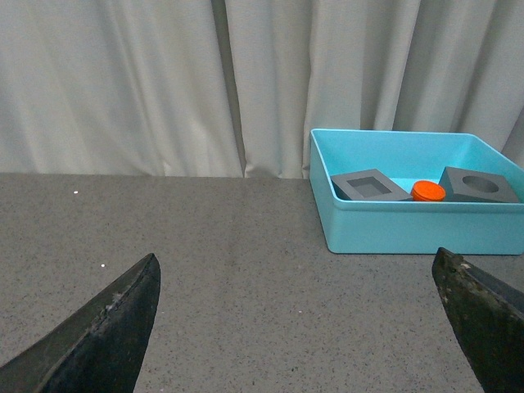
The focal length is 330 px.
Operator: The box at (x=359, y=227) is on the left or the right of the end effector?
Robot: right
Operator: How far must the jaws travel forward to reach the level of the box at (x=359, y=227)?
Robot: 28.9 cm
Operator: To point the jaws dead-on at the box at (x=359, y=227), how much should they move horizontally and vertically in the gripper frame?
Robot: 12.3 cm right, 18.6 cm down
